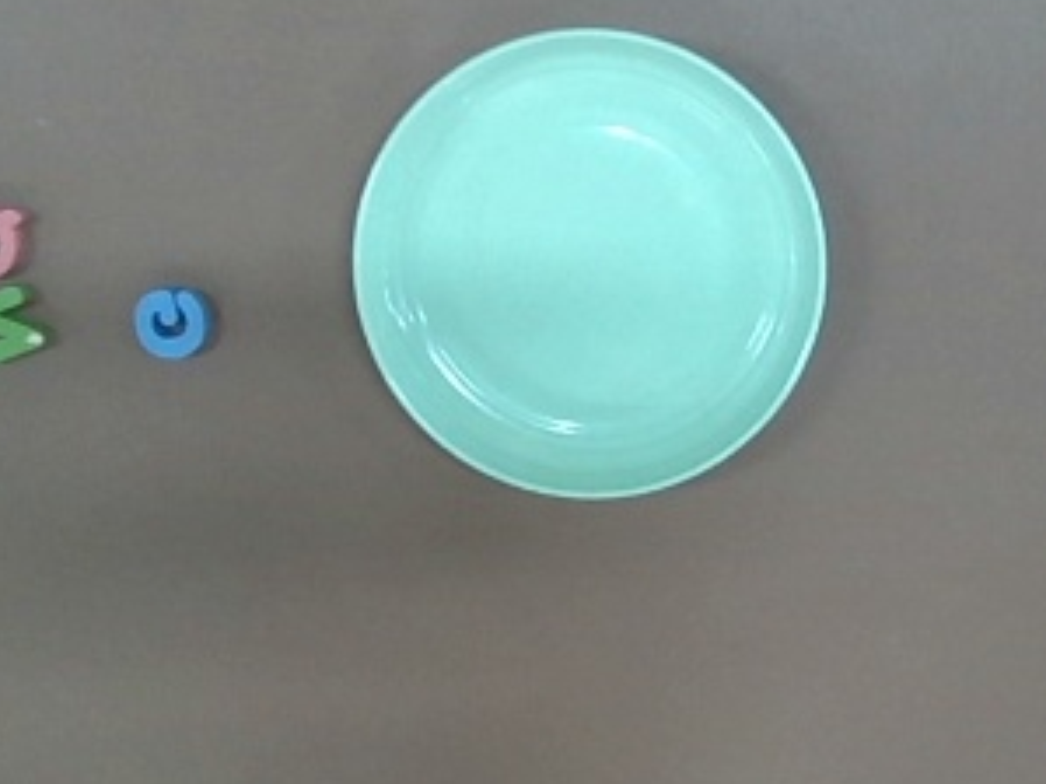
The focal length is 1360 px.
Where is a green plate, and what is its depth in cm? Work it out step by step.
Pixel: (592, 260)
Endpoints: (355, 262), (823, 262)
Span in the image = 823 - 355 = 468 px
Real span ≈ 19.6 cm
Depth = focal length * real span / span in the image = 1360 * 19.6 / 468 = 57.0 cm
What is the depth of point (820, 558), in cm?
61.3
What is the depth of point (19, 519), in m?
0.620
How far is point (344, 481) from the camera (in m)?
0.612
